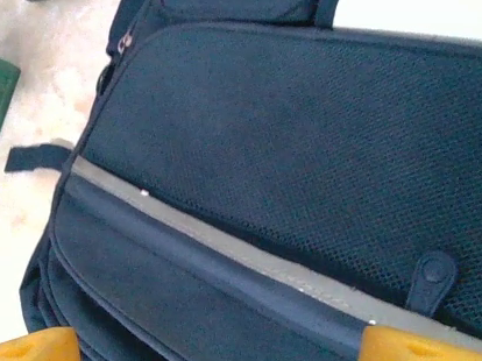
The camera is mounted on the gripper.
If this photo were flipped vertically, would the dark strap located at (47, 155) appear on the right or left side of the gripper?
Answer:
Left
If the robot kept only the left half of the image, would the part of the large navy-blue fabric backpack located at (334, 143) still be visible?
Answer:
No
